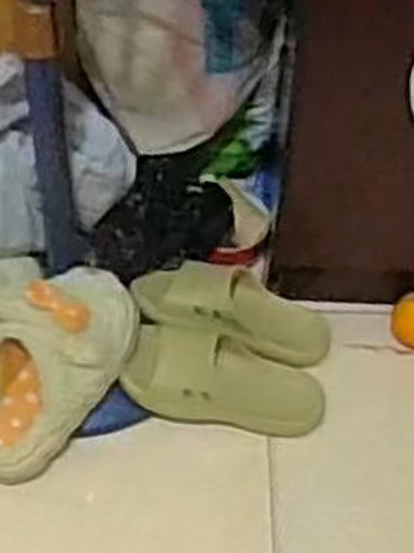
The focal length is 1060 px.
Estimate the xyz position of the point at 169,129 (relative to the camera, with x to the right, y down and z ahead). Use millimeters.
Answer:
(-44, -171, 1280)

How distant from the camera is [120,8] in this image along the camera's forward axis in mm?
1168

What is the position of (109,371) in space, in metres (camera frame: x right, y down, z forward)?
(-0.110, 0.107, 1.191)

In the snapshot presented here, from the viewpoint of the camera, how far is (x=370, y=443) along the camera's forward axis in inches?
48.34

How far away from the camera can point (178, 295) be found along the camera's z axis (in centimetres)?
126.4

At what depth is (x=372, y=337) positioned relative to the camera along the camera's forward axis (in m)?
1.341

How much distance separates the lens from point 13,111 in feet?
3.641

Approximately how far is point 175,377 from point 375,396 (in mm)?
257

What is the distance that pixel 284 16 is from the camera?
1246 millimetres

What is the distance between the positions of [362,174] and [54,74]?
0.337m

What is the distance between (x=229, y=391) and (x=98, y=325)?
0.166 meters

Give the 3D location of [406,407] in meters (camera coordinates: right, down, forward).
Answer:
(0.241, 0.157, 1.266)

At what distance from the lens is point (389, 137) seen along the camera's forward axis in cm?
109.0

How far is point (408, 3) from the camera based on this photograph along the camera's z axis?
98.6cm

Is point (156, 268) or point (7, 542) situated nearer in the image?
point (7, 542)

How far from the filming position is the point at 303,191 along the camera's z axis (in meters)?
1.205

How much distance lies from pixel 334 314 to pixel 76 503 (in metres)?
0.402

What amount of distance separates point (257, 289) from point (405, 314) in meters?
0.188

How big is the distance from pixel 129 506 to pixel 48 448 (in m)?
0.120
